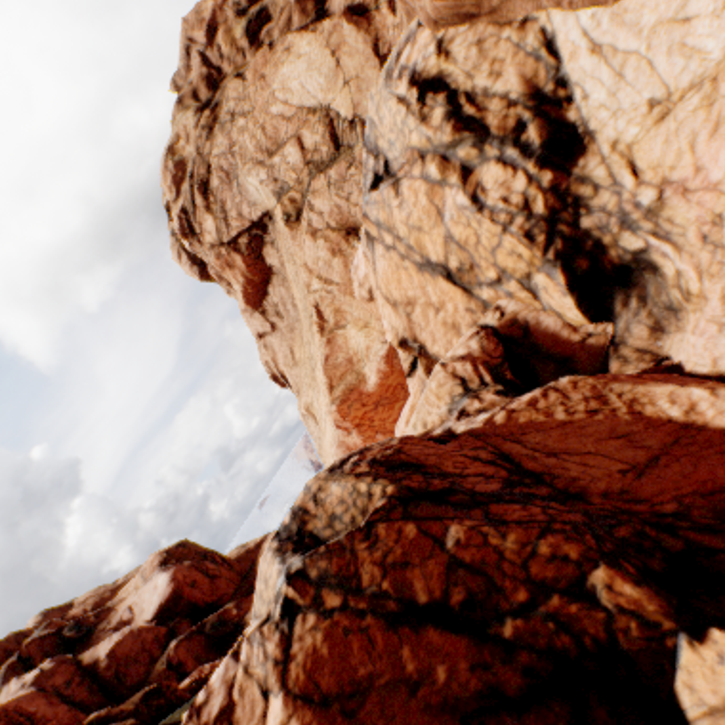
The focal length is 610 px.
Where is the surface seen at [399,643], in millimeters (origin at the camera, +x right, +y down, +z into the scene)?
(446, 3522, 7418)

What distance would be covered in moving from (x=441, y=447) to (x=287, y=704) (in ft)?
16.3

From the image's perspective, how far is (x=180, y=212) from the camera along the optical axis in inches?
1433

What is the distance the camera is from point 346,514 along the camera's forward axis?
931 cm

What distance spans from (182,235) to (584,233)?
2893 centimetres

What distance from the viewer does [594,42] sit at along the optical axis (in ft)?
42.4

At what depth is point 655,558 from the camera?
7627 millimetres

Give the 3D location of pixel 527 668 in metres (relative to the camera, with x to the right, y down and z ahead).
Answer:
(1.90, 3.58, 6.99)

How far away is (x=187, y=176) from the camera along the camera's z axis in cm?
3590

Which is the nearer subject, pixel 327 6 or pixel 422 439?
pixel 422 439

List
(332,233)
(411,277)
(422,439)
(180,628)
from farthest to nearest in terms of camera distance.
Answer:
(180,628)
(332,233)
(411,277)
(422,439)

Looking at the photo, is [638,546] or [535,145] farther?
[535,145]

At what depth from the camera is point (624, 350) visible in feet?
40.8

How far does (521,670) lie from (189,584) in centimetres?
4828

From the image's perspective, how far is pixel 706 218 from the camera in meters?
11.0

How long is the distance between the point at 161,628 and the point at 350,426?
91.2 ft

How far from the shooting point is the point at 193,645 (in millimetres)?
41218

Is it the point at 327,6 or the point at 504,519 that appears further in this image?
the point at 327,6

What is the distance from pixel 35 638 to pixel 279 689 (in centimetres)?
5115

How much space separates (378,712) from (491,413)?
5985 millimetres

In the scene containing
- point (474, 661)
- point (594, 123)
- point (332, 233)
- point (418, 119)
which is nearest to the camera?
point (474, 661)

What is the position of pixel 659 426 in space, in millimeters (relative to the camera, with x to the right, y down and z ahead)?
(4562, 1030, 9646)

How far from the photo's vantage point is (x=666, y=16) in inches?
462
